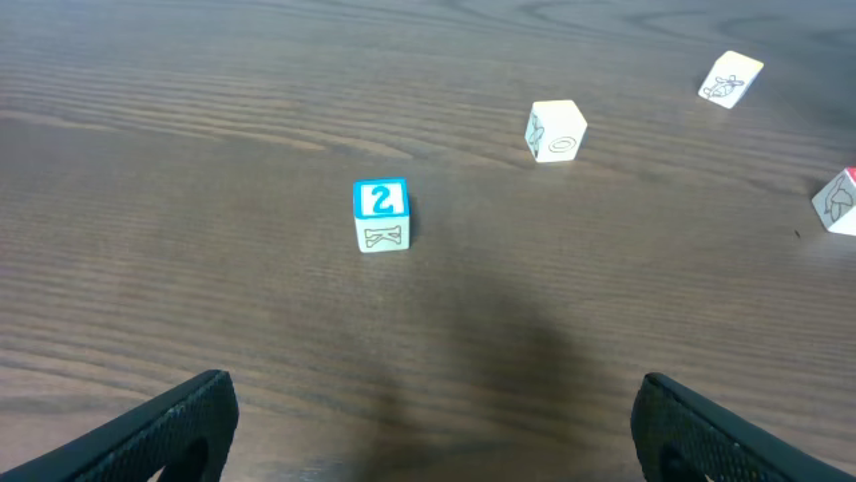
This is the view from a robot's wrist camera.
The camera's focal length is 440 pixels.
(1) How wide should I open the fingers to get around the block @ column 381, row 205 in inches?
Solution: 1.2 inches or so.
